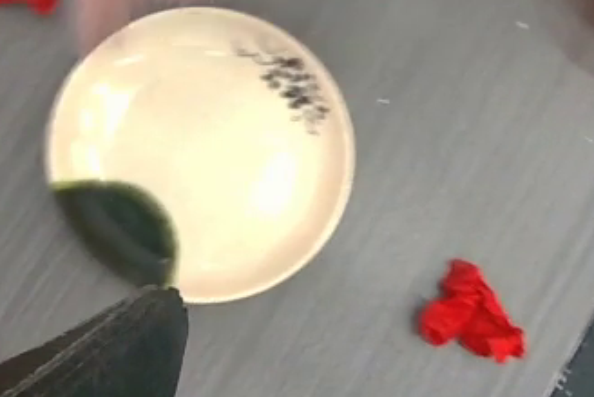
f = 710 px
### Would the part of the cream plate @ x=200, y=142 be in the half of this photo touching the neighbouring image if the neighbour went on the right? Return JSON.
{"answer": "no"}

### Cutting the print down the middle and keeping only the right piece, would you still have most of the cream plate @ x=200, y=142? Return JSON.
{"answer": "no"}

